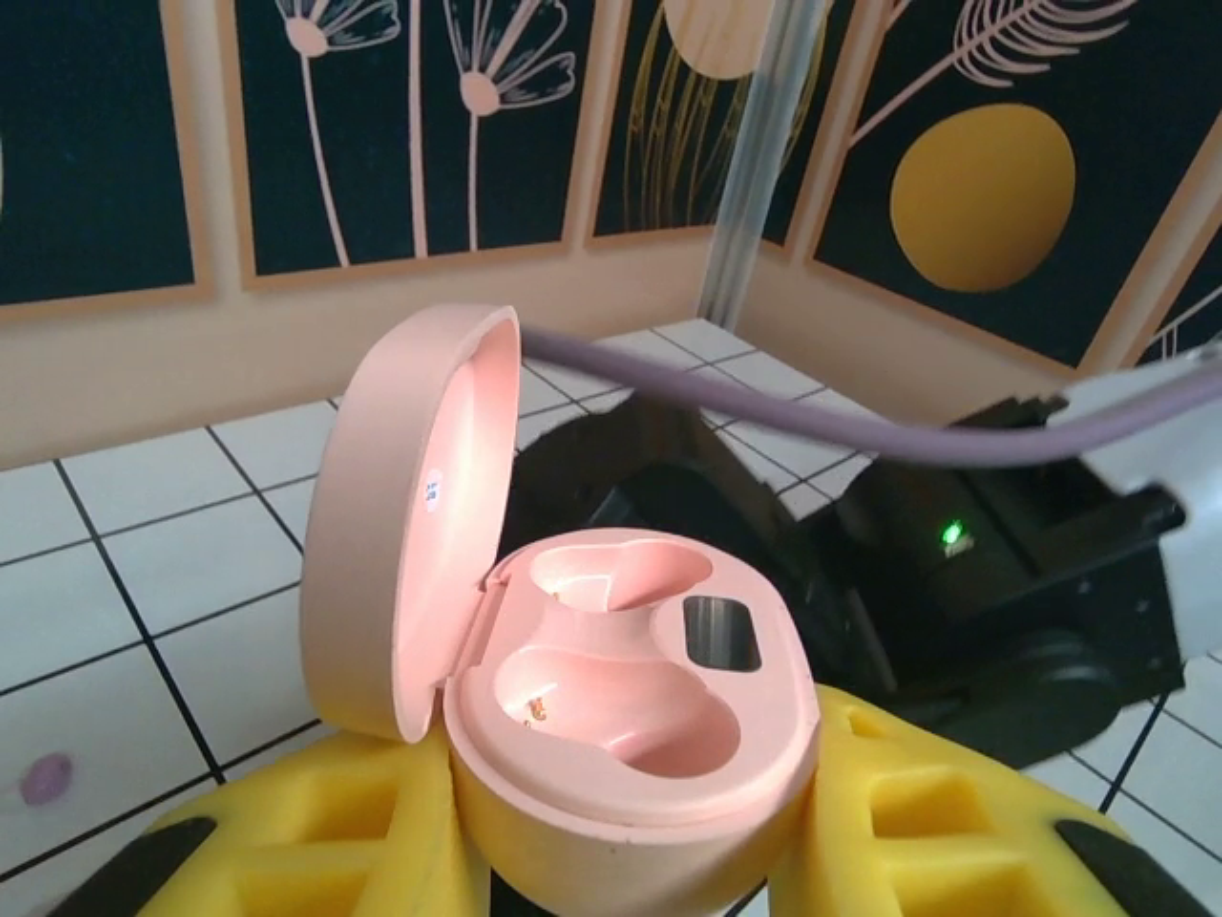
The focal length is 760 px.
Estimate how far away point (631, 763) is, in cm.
8.0
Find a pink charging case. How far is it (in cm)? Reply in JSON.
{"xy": [617, 673], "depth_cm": 8.4}
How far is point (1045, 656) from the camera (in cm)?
16.9
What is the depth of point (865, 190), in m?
0.82
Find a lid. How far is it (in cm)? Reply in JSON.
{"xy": [417, 459], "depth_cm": 6.1}
